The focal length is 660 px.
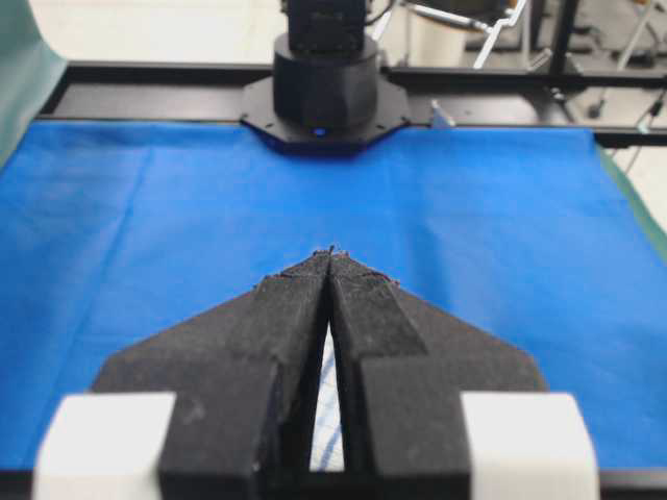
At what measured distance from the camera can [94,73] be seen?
47.2 centimetres

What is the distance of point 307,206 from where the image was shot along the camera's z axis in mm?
330

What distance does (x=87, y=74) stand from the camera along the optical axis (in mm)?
473

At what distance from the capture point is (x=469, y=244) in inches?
12.13

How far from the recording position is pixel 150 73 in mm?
475

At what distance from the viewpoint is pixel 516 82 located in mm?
478
